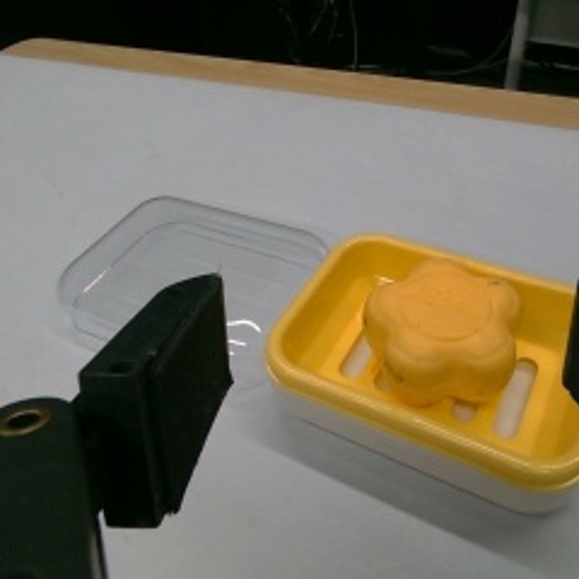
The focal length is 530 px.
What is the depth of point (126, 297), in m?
0.287
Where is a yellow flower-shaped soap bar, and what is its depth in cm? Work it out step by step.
Location: (440, 317)
Endpoints: (367, 332), (512, 332)
Size in the image = 512 - 367 = 145 px
Physical size ≈ 5.6 cm
Depth = focal length × physical size / size in the image = 530 × 5.6 / 145 = 20.5 cm
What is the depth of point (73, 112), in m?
0.449
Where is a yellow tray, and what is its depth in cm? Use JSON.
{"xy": [534, 461], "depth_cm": 17.1}
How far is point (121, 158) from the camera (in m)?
0.392
